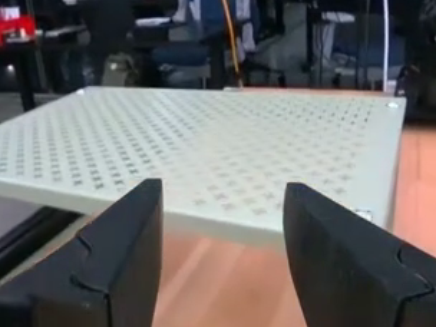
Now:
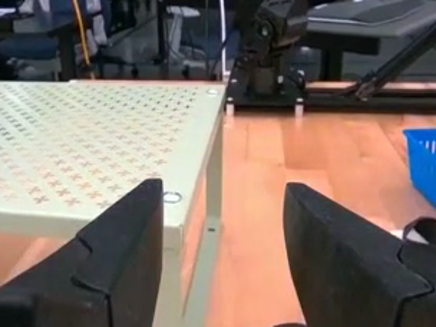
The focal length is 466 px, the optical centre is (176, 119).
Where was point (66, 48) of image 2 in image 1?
[216, 55]
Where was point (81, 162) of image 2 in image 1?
[261, 173]
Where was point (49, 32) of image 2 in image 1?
[201, 40]
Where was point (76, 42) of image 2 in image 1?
[226, 49]
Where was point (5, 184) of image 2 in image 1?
[191, 189]
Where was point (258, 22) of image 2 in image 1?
[431, 26]
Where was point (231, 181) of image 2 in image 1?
[402, 200]
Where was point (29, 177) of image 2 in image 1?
[213, 183]
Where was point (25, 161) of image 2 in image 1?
[207, 168]
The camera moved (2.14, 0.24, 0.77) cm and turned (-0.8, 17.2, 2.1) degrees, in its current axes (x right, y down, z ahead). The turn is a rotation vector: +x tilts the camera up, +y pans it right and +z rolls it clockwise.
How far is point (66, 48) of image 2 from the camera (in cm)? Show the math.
Same point in image 1: (216, 55)
Lens distortion: small
Corrected for the turn = (216, 55) rotated by (0.8, -17.2, -2.1) degrees = (72, 48)
Parallax in x = 72 - 66 = 6 px, too small to triangulate
Depth: about 188.5 cm
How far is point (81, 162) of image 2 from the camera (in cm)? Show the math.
Same point in image 1: (261, 173)
Lens distortion: small
Corrected for the turn = (261, 173) rotated by (0.8, -17.2, -2.1) degrees = (122, 165)
Parallax in x = 122 - 81 = 41 px
Pixels from centre = 122 - 176 = -54 px
Depth = (focal length * move right - pixels from centre * move ahead) / parallax = (466 * 2.14 - (-54) * 0.77) / 41 = (997.24 - (-41.58)) / 41 = 1038.82 / 41 = 25.3 cm
